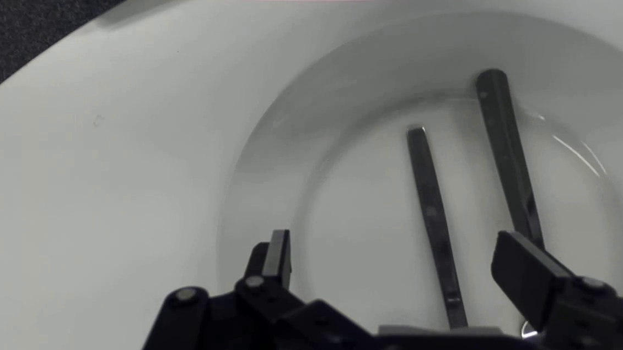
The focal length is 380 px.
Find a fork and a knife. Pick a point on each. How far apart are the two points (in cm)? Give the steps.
Fork: pixel (502, 140), depth ≈ 19.7 cm
Knife: pixel (434, 211), depth ≈ 20.9 cm
Gap in the image plane ≈ 4.9 cm
Depth gap = 20.9 - 19.7 = 1.2 cm
Distance = √(gap in the image plane² + depth gap²) = √(4.9² + 1.2²) = 5.0 cm
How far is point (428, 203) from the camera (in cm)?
21.0
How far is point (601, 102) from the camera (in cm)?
19.7
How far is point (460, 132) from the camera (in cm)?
21.1
